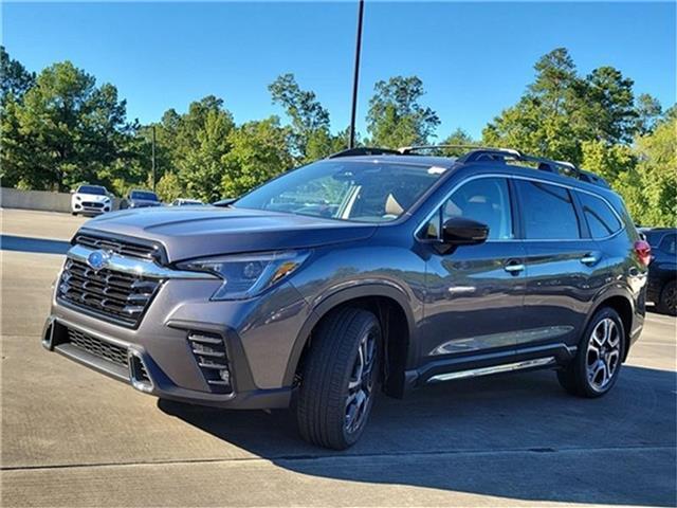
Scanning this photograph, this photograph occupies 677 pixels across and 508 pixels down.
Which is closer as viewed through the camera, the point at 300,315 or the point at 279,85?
the point at 300,315

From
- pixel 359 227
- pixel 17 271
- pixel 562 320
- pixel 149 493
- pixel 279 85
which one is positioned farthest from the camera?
pixel 279 85

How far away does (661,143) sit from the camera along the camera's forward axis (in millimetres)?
41781

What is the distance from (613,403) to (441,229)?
2705 millimetres

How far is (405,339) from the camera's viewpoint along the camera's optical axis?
4301 mm

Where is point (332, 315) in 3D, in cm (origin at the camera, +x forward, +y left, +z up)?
(396, 3, -35)

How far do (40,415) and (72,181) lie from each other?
54.0m

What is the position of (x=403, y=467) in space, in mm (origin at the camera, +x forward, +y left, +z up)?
(3965, -366, -1198)

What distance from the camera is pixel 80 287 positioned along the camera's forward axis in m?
4.04

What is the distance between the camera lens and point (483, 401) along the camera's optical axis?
5629 mm

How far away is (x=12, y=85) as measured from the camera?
76875mm

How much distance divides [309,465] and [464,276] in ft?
5.14

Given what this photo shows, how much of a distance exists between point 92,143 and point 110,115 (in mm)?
2924

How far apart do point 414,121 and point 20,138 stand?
131 ft

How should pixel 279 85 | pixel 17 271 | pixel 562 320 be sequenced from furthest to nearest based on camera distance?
pixel 279 85 → pixel 17 271 → pixel 562 320

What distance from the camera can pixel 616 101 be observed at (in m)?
62.2

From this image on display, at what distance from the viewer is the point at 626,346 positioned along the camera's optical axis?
252 inches

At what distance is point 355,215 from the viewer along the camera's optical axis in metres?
4.55

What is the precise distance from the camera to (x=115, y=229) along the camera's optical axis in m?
3.97

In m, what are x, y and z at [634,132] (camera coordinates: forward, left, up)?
(63.94, -26.81, 10.98)

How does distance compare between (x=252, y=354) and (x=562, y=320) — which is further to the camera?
(x=562, y=320)

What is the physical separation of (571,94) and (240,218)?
64.1m

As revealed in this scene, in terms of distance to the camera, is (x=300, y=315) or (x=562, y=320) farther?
(x=562, y=320)
